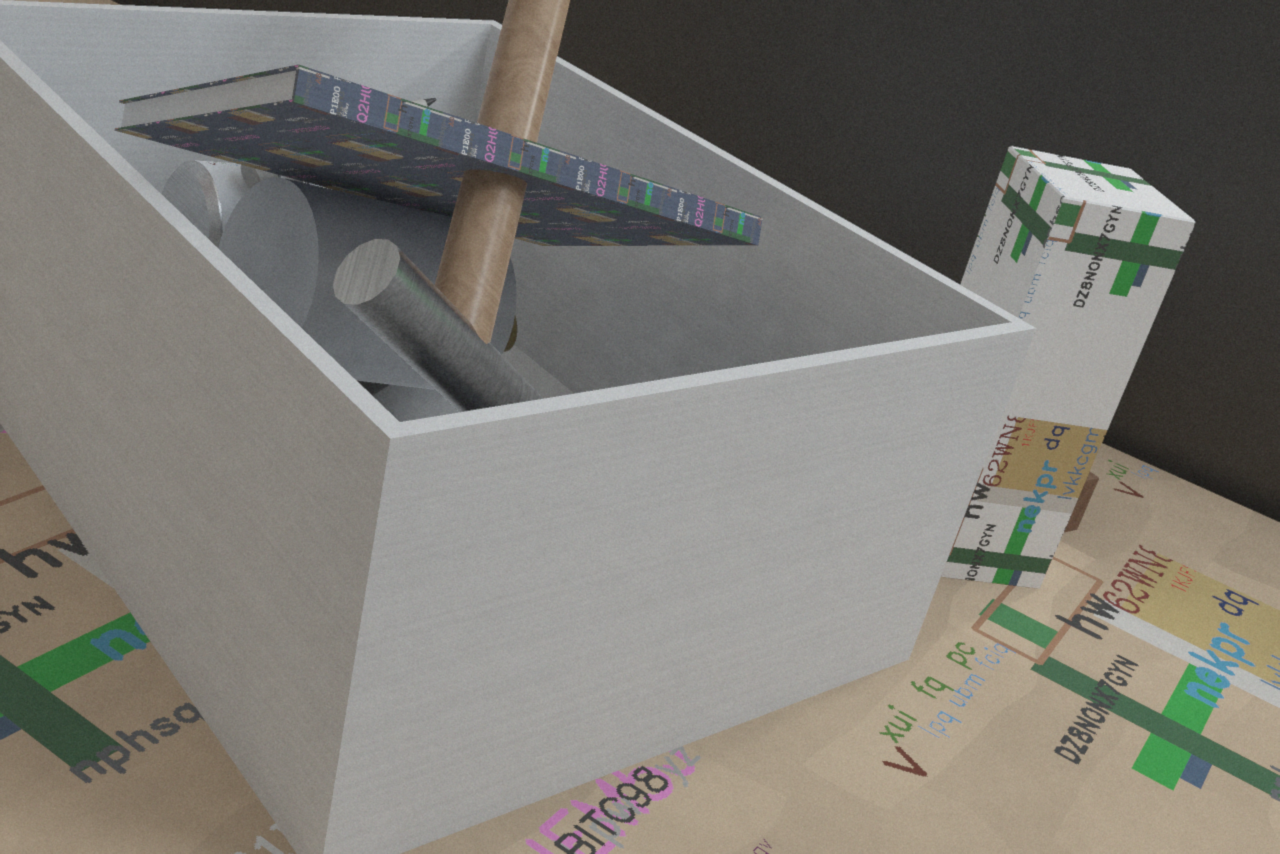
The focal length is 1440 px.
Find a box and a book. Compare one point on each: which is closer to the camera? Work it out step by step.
Box: at (1090, 335), depth ≈ 67.2 cm
Book: at (422, 159), depth ≈ 55.2 cm
Compare the depths: 55.2 < 67.2
Answer: book
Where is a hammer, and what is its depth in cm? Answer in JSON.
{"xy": [474, 240], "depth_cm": 53.8}
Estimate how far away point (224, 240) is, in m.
0.649
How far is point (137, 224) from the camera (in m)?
0.508
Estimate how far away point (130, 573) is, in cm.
56.3
